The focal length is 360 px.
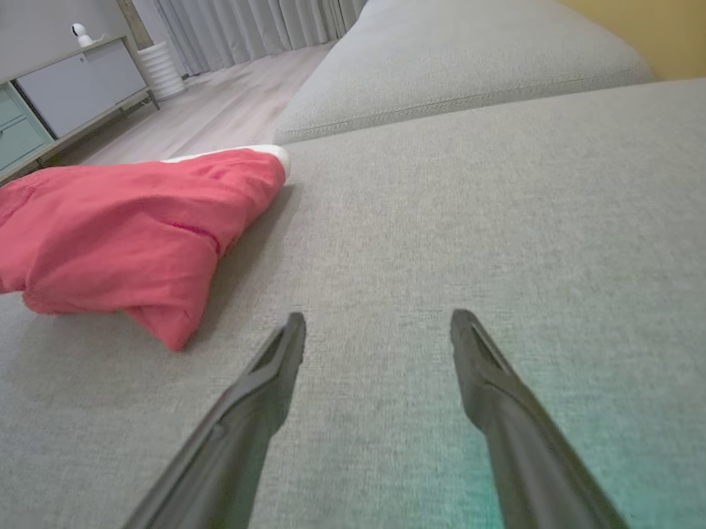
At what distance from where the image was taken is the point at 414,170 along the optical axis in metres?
0.248

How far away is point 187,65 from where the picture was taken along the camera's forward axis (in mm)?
3672

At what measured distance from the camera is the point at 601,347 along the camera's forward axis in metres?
0.123

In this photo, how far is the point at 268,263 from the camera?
206 mm

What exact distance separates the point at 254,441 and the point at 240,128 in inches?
80.32

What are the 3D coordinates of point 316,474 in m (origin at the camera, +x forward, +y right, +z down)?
(0.118, -0.012, 0.071)

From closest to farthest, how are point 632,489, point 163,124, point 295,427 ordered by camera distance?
point 632,489, point 295,427, point 163,124

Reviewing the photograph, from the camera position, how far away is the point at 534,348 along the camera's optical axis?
0.423 ft

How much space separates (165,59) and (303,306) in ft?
11.627

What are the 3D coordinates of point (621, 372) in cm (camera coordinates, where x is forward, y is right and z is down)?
(11.5, 9.1, 3.6)

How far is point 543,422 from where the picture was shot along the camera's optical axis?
0.219 feet

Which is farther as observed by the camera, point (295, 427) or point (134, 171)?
point (134, 171)

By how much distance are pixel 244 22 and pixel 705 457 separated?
408.5 cm

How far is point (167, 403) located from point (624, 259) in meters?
0.205

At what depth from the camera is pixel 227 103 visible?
238.1 cm

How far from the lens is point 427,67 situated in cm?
54.4

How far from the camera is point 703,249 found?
0.142 meters

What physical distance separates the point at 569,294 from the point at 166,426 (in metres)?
0.173

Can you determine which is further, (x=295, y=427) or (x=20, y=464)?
(x=20, y=464)

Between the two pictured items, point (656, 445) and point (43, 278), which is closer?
point (656, 445)

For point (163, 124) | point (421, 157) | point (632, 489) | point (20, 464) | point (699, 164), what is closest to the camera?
point (632, 489)

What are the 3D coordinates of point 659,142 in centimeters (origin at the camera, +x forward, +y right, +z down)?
(21.1, 18.5, -7.5)

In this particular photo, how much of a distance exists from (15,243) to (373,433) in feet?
0.622
